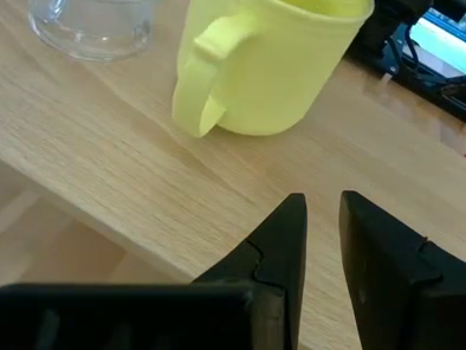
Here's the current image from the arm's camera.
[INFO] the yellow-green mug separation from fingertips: 8.6 cm
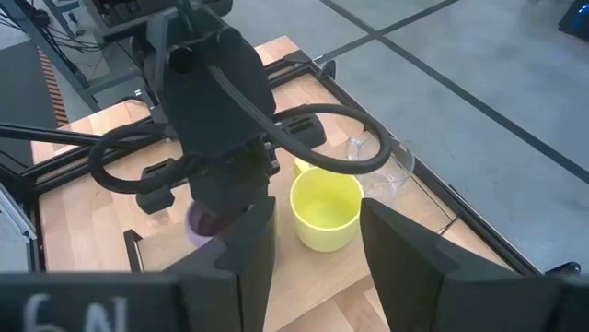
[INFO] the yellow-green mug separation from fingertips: 31.3 cm
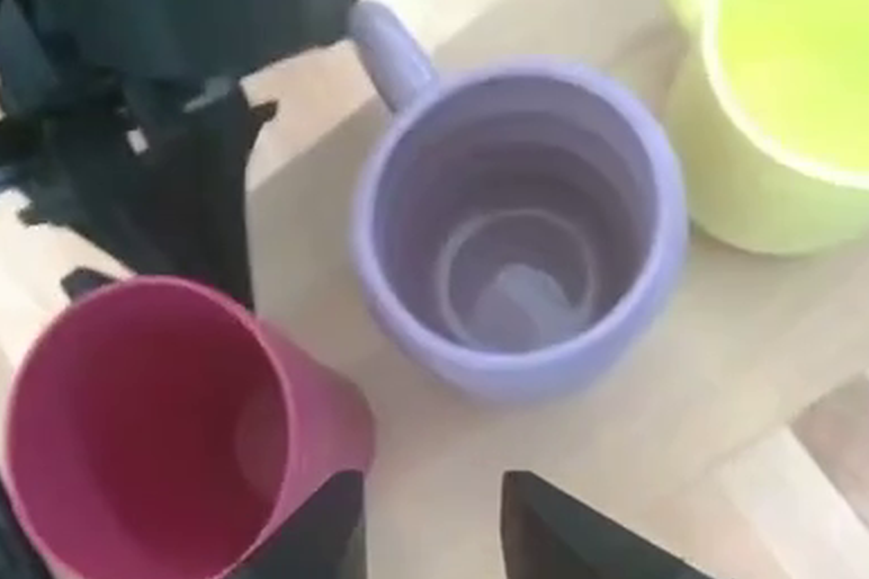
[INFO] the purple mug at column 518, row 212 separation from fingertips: 20.2 cm
